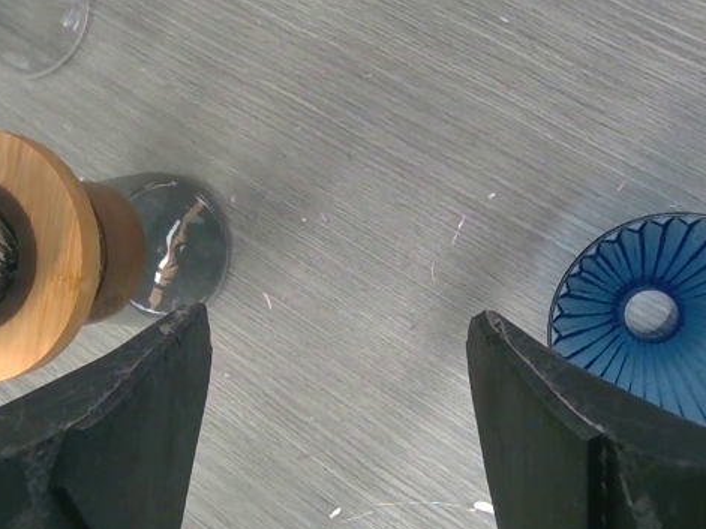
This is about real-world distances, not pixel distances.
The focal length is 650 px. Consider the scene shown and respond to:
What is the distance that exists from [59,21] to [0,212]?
0.699 feet

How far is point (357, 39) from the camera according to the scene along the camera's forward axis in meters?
0.353

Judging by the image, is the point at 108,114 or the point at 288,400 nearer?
the point at 288,400

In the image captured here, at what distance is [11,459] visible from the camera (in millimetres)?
65

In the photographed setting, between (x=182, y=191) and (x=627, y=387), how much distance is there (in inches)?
10.25

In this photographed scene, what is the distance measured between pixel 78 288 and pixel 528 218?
0.216m

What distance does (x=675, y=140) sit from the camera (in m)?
0.314

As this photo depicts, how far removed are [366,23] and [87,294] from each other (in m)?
0.208

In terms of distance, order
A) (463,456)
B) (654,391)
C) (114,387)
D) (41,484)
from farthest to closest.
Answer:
(463,456), (654,391), (114,387), (41,484)

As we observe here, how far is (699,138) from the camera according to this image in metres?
0.311

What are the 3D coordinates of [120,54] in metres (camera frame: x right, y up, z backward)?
(-0.142, 0.129, -0.391)

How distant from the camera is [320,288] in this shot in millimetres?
364

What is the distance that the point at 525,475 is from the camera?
0.340ft

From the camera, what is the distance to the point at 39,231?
0.244m

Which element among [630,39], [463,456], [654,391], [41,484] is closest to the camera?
[41,484]

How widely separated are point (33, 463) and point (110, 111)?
36.6 cm

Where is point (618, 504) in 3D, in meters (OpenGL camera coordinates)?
(0.028, -0.025, -0.069)

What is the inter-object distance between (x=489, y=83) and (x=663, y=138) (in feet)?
0.294

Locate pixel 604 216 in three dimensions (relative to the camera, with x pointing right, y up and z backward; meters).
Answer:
(0.126, 0.024, -0.324)

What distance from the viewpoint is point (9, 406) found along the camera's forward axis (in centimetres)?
9.0

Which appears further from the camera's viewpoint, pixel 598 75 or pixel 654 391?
pixel 598 75

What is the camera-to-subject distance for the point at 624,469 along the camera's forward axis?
67 millimetres

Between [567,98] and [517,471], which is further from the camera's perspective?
[567,98]
